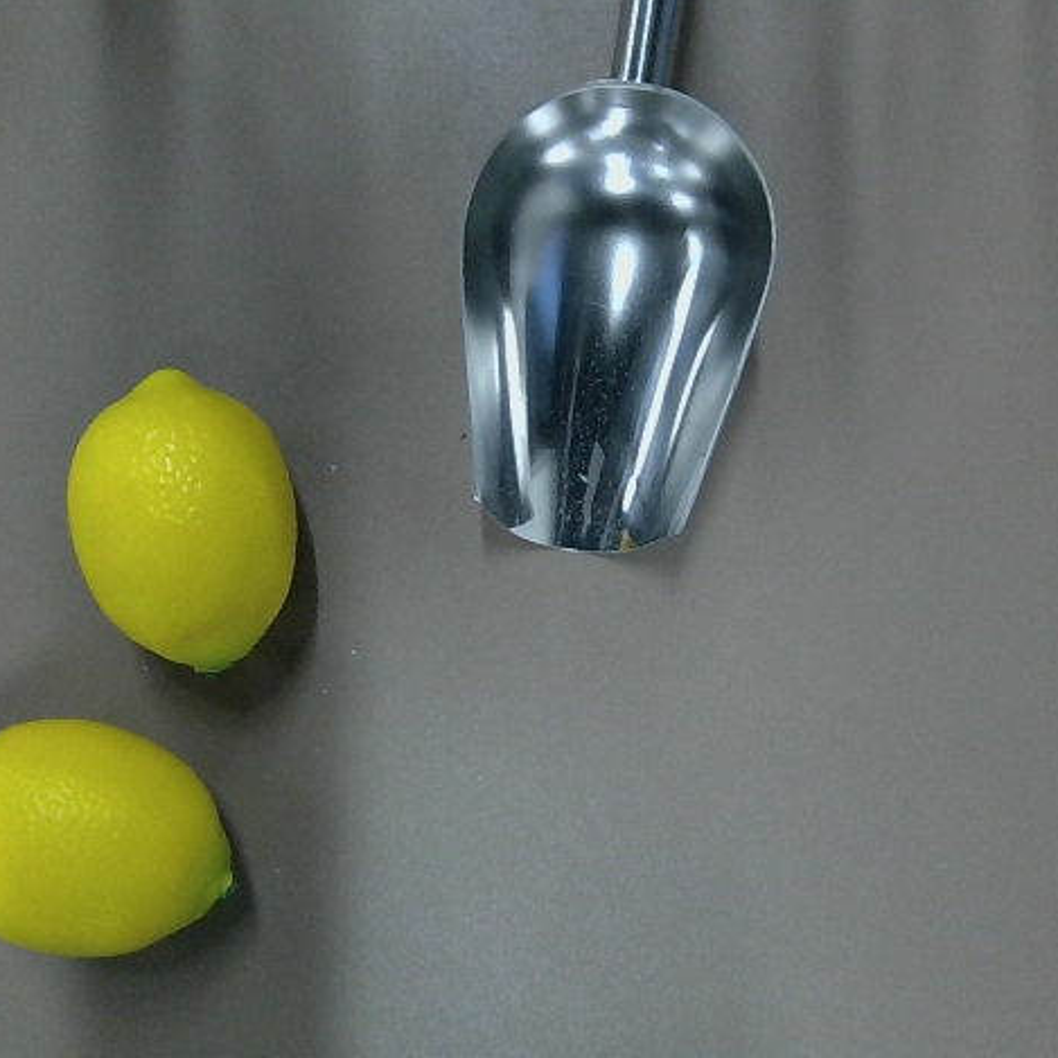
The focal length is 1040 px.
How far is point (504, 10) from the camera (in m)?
0.362
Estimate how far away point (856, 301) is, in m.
0.368
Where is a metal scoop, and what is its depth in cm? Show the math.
Location: (619, 350)
Edges: (619, 25), (619, 551)
Size in pixels = 551 - 25 = 526 px
True size: about 16.8 cm
Distance = focal length * true size / size in pixels = 1040 * 16.8 / 526 = 33.2 cm
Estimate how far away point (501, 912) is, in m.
0.368
